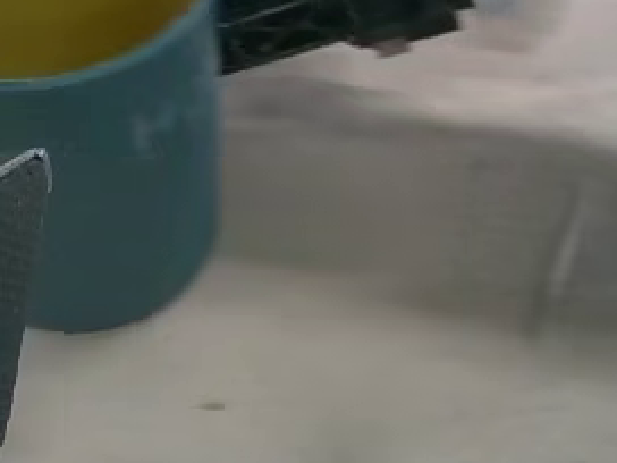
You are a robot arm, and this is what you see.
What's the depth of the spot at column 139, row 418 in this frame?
Approximately 221 mm.

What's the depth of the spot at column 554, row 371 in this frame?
Approximately 233 mm.

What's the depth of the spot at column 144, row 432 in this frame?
Approximately 219 mm.

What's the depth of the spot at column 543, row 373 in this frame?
Approximately 232 mm.

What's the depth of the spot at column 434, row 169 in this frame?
Approximately 274 mm.

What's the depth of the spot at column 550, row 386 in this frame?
Approximately 230 mm.

